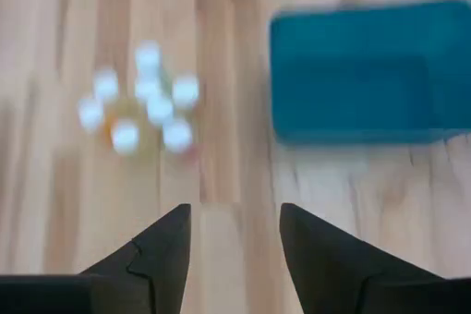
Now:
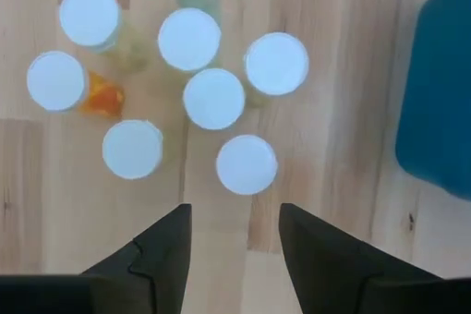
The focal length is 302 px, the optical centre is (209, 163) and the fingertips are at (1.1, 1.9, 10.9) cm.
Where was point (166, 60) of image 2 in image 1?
[139, 98]
